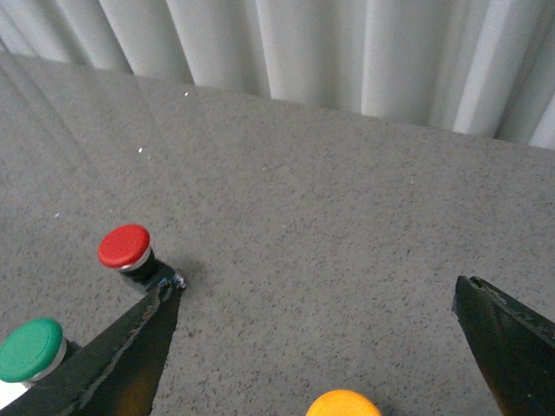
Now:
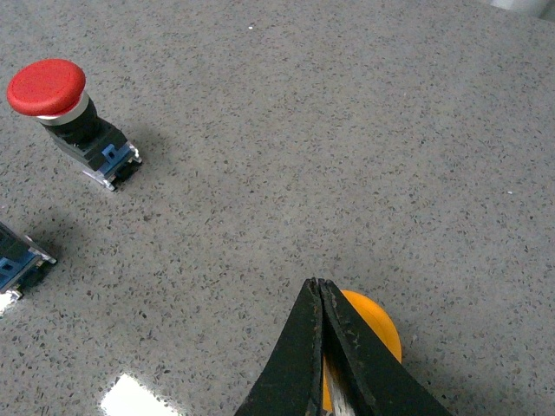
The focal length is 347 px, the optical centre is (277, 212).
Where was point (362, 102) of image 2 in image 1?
[356, 222]
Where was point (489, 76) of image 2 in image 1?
[457, 190]
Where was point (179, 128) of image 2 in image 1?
[213, 256]
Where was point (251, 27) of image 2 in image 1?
[264, 168]
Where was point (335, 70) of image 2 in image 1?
[332, 197]
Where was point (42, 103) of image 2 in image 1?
[121, 258]
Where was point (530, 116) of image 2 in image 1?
[495, 221]
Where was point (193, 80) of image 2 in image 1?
[222, 215]
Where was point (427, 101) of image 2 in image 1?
[409, 216]
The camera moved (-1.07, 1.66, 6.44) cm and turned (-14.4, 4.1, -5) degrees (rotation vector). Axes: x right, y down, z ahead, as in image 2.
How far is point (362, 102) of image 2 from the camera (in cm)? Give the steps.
Same point in image 1: (356, 222)
Lens distortion: small
Without the rotation = (356, 222) rotated by (14.4, -4.1, 5) degrees = (334, 140)
Parallax in y = 140 - 102 = 38 px
Pixels from centre = 140 - 212 = -72 px
Depth = (focal length * move down - pixels from centre * move ahead) / parallax = (347 * 1.66 - (-72) * 6.44) / 38 = (576.02 - (-463.68)) / 38 = 1039.7 / 38 = 27.4 cm
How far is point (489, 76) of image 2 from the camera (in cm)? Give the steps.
Same point in image 1: (457, 190)
Lens distortion: small
Without the rotation = (457, 190) rotated by (14.4, -4.1, 5) degrees = (438, 117)
Parallax in x = 438 - 489 = -51 px
Pixels from centre = 438 - 277 = 161 px
Depth = (focal length * move right - pixels from centre * move ahead) / parallax = (347 * (-1.07) - 161 * 6.44) / (-51) = (-371.29 - 1036.84) / (-51) = -1408.13 / (-51) = 27.6 cm
